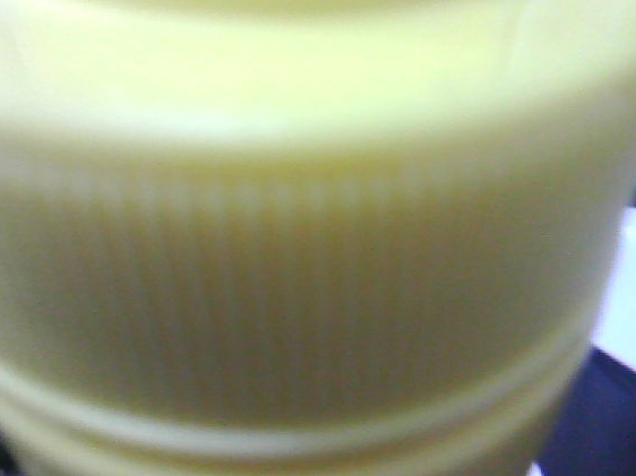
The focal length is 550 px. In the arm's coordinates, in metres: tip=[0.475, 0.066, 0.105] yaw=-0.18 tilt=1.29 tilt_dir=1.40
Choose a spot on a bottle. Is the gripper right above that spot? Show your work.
Bottle: at (293, 196)
Spot straight below the gripper: (322, 352)
Offset right in the image ≈ -0.005 m
Offset up in the image ≈ 0.027 m
Image right, in the arm's axes = (cos(yaw), sin(yaw)) = (cos(-0.18), sin(-0.18)) = (0.984, -0.179)
Image up, in the arm's axes = (-sin(yaw), cos(yaw)) = (0.179, 0.984)
Move = offset right × image right + offset up × image up = -0.005 × (0.984, -0.179) + 0.027 × (0.179, 0.984) = (0.000, 0.027) m
Goal = tip + move = (0.475, 0.066) + (0.000, 0.027) = (0.475, 0.093) m
Length of the move = √(0.000² + 0.027²) = 0.027 m
Lined up (within 0.02 m)? 0.027 ≥ 0.02, so no
